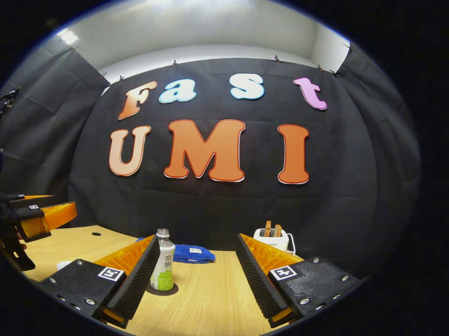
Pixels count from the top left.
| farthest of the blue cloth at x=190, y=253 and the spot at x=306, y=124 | the spot at x=306, y=124 |
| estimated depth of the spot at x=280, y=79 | 658 mm |
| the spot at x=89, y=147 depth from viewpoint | 687 mm |
